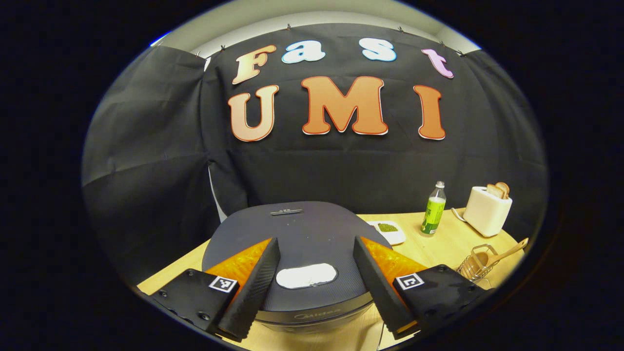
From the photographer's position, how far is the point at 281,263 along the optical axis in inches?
5.06

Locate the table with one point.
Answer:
(443, 246)

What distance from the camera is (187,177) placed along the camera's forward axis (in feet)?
2.27

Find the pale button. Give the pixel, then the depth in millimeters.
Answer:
(306, 275), 113 millimeters

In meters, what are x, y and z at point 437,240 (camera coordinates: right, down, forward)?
(0.408, 0.232, 0.344)

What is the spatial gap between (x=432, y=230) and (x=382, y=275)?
47.9 cm

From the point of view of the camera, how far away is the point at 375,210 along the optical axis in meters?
0.68

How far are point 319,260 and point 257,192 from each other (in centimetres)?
79.0

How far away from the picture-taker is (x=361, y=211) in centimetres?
69.3

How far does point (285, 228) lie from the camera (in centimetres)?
20.1

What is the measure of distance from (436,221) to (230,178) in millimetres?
1111

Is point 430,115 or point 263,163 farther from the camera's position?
point 263,163

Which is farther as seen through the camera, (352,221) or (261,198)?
(261,198)

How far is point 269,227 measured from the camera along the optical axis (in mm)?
202

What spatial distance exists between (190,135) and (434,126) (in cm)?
132.1

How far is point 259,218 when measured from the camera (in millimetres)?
233

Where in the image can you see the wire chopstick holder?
[475, 266]

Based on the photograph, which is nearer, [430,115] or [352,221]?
[352,221]

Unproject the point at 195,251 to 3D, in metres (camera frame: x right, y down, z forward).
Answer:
(-0.386, 0.277, 0.355)

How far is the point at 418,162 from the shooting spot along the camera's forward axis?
576mm
